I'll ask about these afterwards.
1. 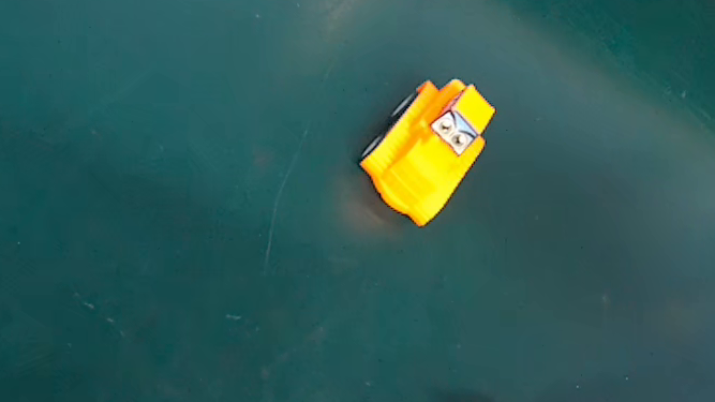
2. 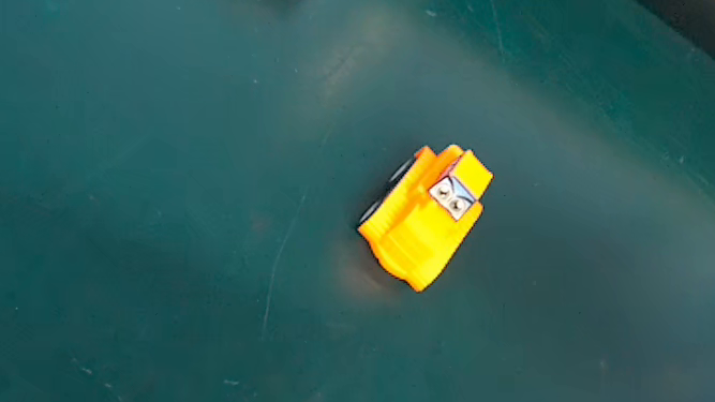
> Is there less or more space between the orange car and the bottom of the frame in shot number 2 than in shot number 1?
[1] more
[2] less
[2] less
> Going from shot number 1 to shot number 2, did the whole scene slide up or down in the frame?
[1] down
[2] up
[1] down
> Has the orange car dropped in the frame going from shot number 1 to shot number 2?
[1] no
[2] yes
[2] yes
